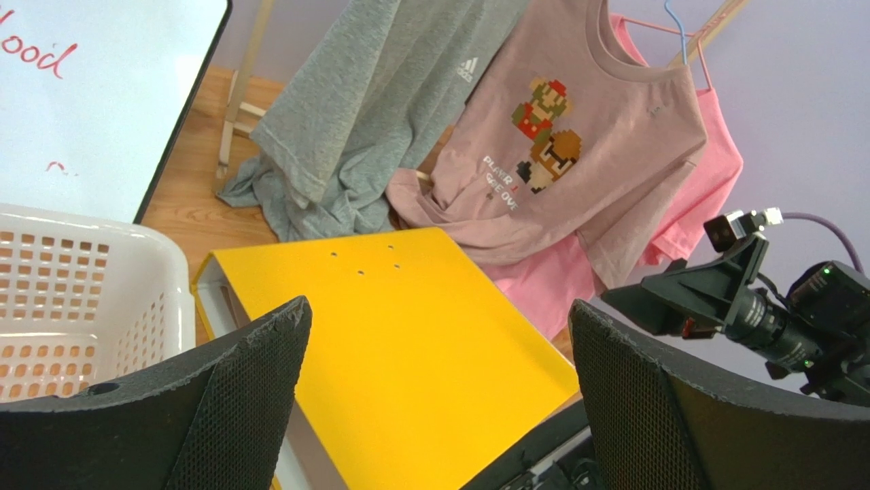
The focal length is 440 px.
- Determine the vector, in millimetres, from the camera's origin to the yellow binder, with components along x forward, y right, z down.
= (403, -7, 118)
